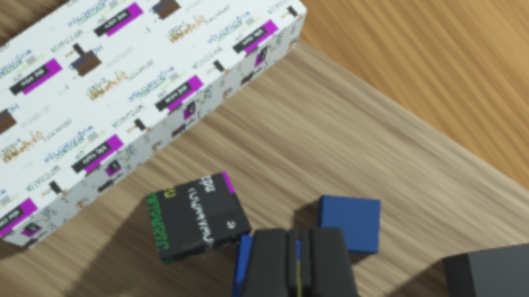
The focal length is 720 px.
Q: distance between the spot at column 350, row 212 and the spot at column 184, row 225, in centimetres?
10.0 centimeters
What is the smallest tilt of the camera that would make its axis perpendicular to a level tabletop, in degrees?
13°
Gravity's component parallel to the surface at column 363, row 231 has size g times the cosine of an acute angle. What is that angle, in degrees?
90°
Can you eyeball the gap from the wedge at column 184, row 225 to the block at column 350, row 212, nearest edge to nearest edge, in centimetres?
4.2 centimeters
